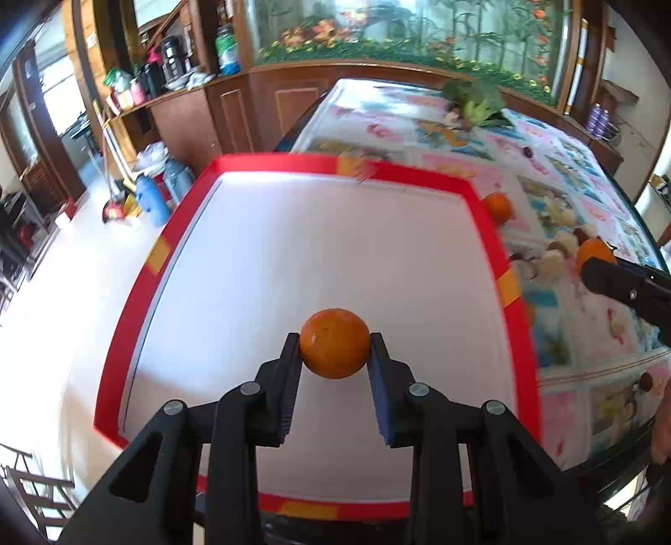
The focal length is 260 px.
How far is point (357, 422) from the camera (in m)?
0.12
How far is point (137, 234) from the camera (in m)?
1.34
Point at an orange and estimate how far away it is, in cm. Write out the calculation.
Location: (334, 341)
Endpoints: (299, 343), (369, 343)
Size in the image = 369 - 299 = 70 px
Real size ≈ 3.0 cm
Distance = focal length * real size / size in the image = 260 * 3.0 / 70 = 11.1 cm
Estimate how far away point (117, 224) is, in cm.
142.4
